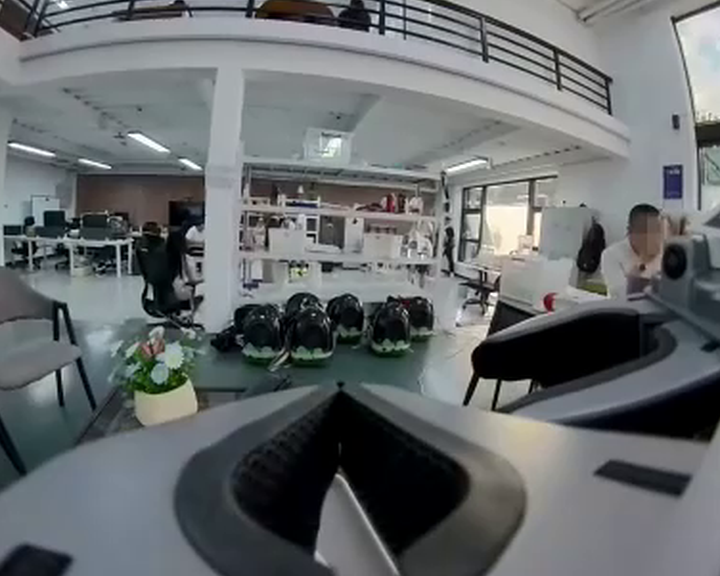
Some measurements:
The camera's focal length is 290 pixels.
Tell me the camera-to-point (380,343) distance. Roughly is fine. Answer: Roughly 2.3 metres.
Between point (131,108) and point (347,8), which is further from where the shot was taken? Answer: Point (131,108).
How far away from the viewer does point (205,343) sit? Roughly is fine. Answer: Roughly 2.2 metres.
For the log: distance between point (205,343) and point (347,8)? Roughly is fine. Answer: Roughly 3.5 metres.
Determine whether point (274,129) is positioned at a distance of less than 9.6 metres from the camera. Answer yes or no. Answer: Yes.
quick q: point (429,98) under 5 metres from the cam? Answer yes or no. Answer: Yes.
